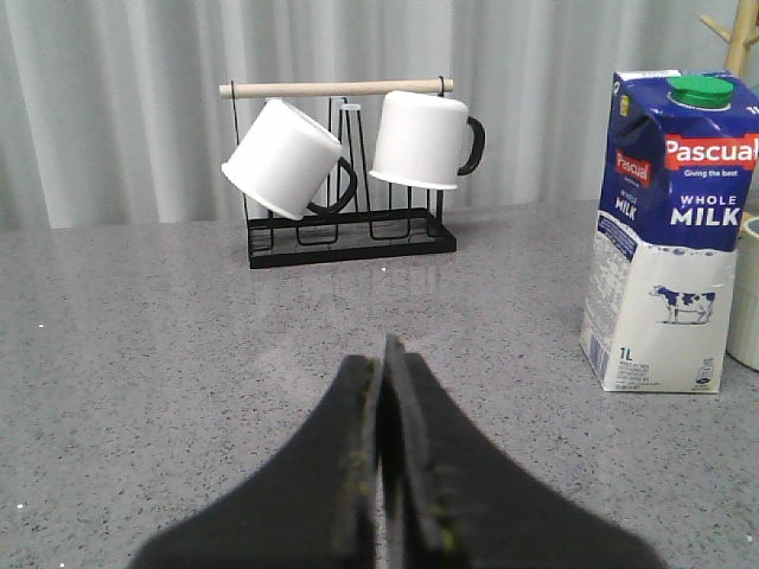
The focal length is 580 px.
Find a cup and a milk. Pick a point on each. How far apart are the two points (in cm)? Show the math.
Cup: at (422, 127), depth ≈ 55.8 cm
Milk: at (681, 159), depth ≈ 32.4 cm
Difference in the image plane ≈ 14.4 cm
Depth difference = 55.8 - 32.4 = 23.4 cm
Straight-line distance = √(difference in the image plane² + depth difference²) = √(14.4² + 23.4²) = 27.5 cm
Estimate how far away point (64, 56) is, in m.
0.662
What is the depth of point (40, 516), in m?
0.301
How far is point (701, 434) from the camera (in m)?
0.361
